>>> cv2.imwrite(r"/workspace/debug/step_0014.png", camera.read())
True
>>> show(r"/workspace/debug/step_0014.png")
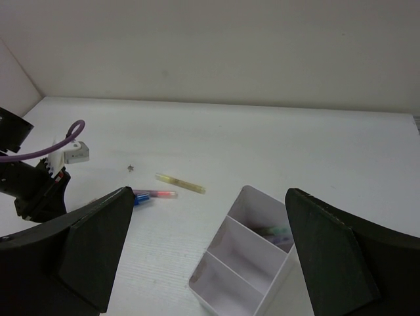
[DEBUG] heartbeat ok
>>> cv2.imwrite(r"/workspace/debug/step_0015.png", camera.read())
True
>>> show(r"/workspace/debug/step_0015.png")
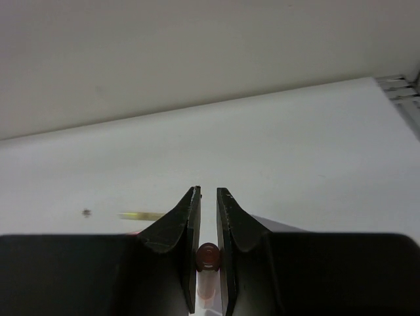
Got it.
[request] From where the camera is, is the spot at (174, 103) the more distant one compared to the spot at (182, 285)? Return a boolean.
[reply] true
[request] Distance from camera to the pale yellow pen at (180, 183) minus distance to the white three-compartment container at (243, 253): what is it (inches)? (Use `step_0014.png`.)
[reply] The pale yellow pen at (180, 183) sits 5.3 in further back.
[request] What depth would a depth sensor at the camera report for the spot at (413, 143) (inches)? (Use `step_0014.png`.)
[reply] The camera is 20.8 in from the spot at (413, 143).
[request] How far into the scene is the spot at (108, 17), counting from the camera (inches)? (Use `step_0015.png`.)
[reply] Approximately 18.2 in.
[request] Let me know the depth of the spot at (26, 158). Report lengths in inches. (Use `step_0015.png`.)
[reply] Roughly 25.0 in.
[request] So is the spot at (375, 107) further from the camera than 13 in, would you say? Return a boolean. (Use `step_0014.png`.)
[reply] true
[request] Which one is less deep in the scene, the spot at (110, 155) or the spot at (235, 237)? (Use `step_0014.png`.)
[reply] It looks like the spot at (235, 237) is nearer.
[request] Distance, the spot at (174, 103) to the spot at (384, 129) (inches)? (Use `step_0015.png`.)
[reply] roughly 17.3 in
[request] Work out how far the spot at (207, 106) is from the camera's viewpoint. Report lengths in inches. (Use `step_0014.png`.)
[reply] It's 28.3 in away.
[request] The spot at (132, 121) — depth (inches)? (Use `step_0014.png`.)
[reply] Maybe 28.5 in.
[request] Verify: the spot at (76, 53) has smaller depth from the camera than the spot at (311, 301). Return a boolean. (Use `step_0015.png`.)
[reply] false
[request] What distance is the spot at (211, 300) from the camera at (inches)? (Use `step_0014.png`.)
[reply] Around 15.0 in.
